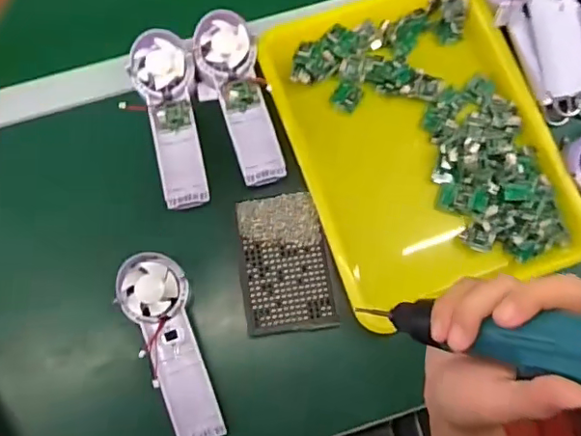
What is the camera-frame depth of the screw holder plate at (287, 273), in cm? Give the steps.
Edges: (275, 195), (295, 331)
Actual size parallel to the image plane ≈ 13.5 cm
Size in pixels = √((295 - 275)² + (331 - 195)²) = 137 px
Focal length ≈ 550 px
Distance from the camera = focal length · actual size / size in pixels = 550 · 13.5 / 137 = 54.2 cm
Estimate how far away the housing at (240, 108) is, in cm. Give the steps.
Edges: (211, 10), (256, 186)
Actual size parallel to the image plane ≈ 18.3 cm
Size in pixels = √((256 - 211)² + (186 - 10)²) = 182 px
Distance from the camera = focal length · actual size / size in pixels = 550 · 18.3 / 182 = 55.3 cm
